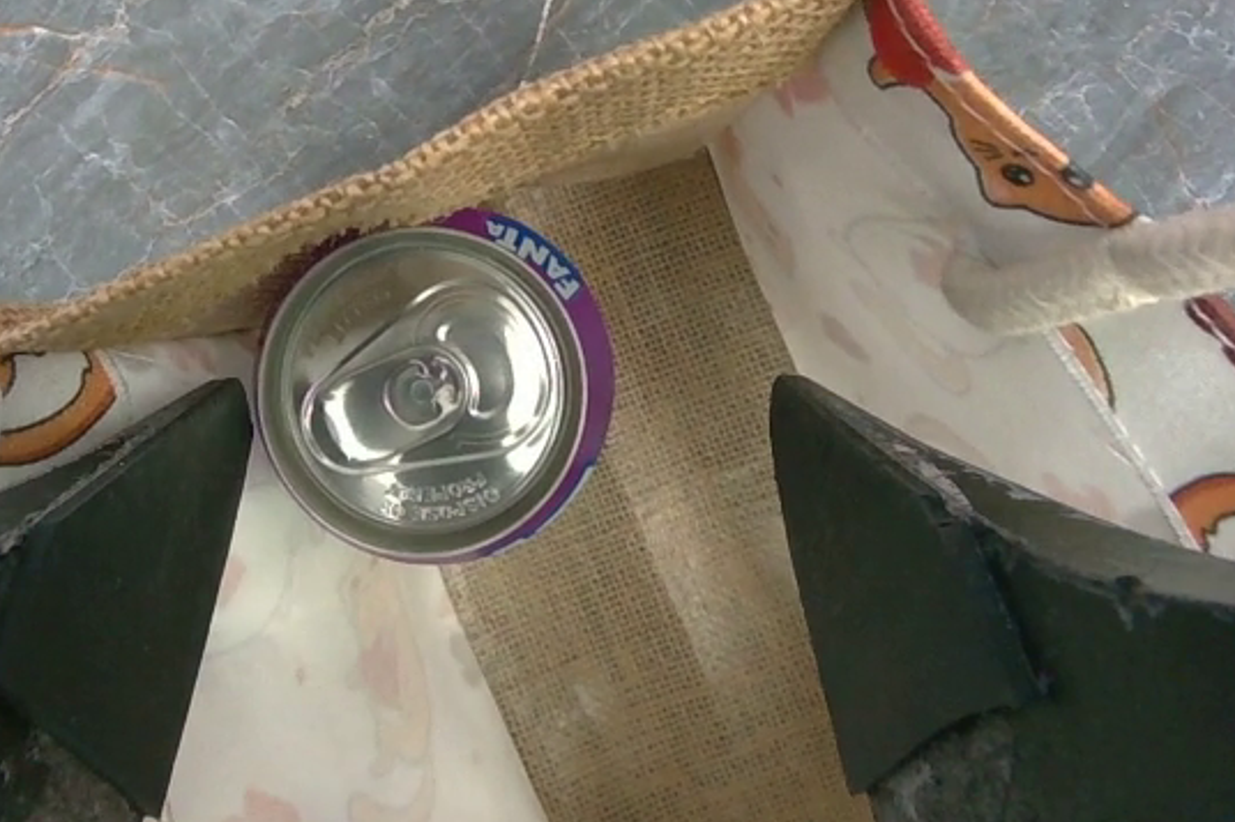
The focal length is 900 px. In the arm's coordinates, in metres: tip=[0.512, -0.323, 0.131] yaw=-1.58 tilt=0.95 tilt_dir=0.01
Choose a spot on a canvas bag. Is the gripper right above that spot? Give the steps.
Canvas bag: at (604, 678)
Where the gripper would land: (503, 394)
Gap right in the picture: about 0.024 m
Gap up in the picture: about -0.087 m
Picture right, in the arm's axes = (cos(yaw), sin(yaw)) = (cos(-1.58), sin(-1.58)) = (-0.009, -1.000)
Picture up, in the arm's axes = (-sin(yaw), cos(yaw)) = (1.000, -0.009)
Move = gap right * picture right + gap up * picture up = 0.024 * (-0.009, -1.000) + (-0.087) * (1.000, -0.009) = (-0.087, -0.023) m
Target = tip + move = (0.512, -0.323) + (-0.087, -0.023) = (0.425, -0.346) m
Length of the move = sqrt((-0.087)^2 + (-0.023)^2) = 0.090 m
Lined up (within 0.02 m)? 0.090 >= 0.02, so no
